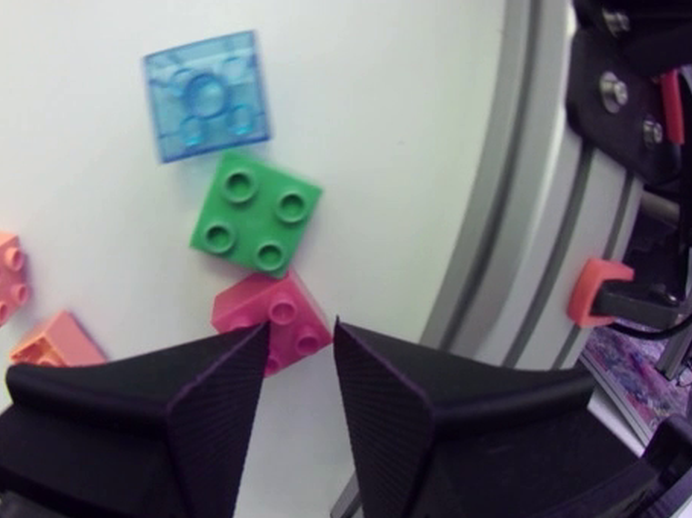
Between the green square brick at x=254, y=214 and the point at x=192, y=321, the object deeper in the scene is the point at x=192, y=321.
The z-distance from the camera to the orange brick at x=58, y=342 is 0.093 meters.
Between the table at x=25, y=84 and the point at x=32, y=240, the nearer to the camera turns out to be the table at x=25, y=84.
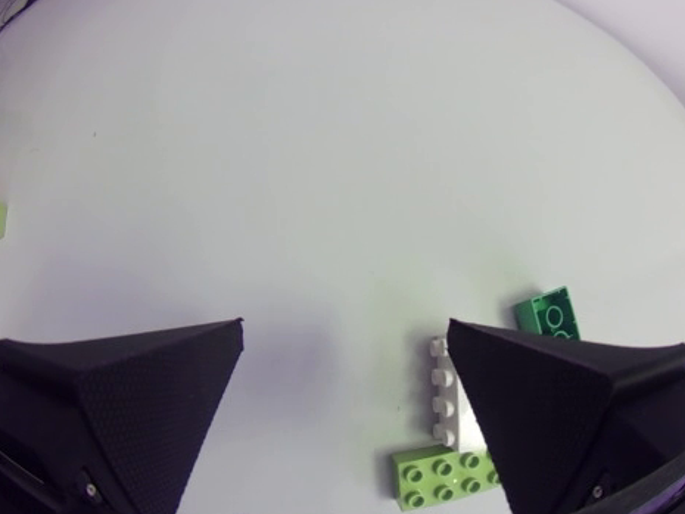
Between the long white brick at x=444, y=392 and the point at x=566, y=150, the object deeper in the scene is the point at x=566, y=150.
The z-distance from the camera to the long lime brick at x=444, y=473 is 0.143 meters.
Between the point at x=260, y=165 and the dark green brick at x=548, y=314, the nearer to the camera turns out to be the dark green brick at x=548, y=314.
